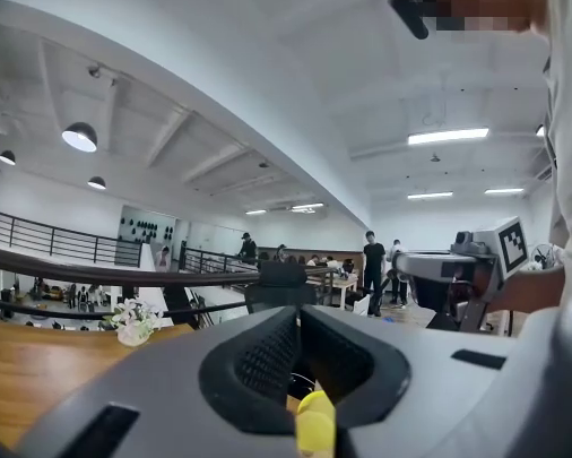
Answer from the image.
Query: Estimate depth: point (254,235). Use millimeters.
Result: about 6863 millimeters
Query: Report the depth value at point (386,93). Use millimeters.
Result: about 1953 millimeters
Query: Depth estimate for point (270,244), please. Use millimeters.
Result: about 6684 millimeters
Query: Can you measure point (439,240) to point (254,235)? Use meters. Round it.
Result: about 6.61 meters
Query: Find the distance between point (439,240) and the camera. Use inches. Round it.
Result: about 168 inches
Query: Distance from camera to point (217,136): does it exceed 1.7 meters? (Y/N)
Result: Y
